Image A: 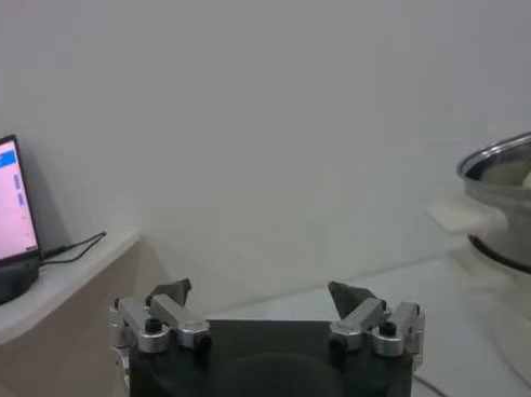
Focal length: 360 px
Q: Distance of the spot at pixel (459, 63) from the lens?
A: 59.5 centimetres
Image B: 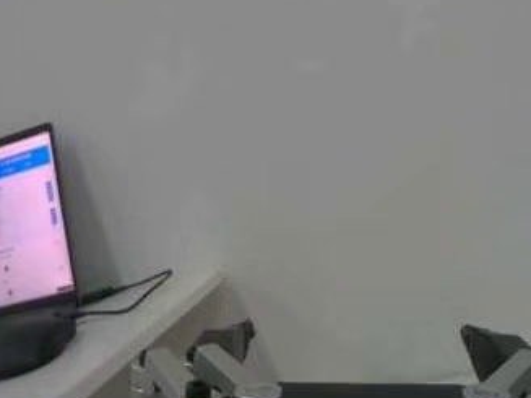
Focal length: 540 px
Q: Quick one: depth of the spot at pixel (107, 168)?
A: 78.0 centimetres
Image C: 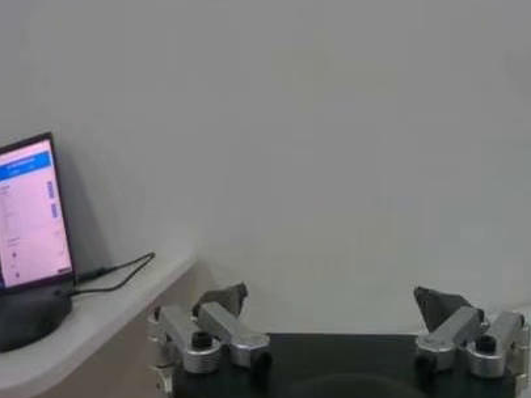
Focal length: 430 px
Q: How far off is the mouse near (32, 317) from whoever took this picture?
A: 53.4 centimetres
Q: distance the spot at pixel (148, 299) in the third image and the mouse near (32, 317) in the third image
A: 13.0 centimetres
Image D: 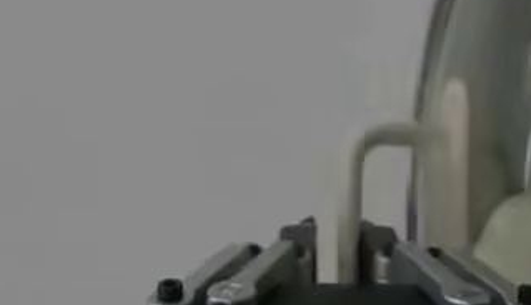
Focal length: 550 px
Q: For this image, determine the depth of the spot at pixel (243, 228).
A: 50.9 centimetres
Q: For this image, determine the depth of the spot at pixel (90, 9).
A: 50.5 centimetres
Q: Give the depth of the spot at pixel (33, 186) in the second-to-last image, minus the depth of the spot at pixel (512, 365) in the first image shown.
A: 36.7 centimetres
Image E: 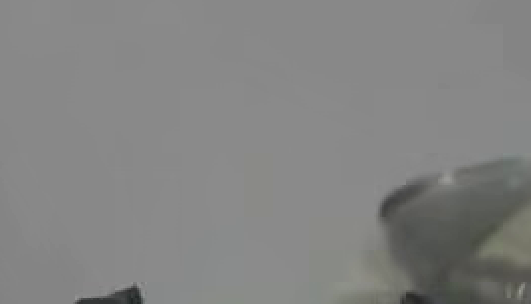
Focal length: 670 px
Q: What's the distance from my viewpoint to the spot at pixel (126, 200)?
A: 58.8 centimetres
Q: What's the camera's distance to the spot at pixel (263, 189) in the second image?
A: 70.4 centimetres
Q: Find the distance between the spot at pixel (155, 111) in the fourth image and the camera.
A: 51.0 centimetres
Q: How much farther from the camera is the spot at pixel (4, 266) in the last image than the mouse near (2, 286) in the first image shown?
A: 12.7 centimetres
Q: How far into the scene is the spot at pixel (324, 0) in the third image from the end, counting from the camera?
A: 59.9 centimetres
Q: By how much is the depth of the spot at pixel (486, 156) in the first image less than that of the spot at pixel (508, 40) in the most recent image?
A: 11.2 centimetres
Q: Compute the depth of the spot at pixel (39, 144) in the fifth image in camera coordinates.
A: 58.2 centimetres
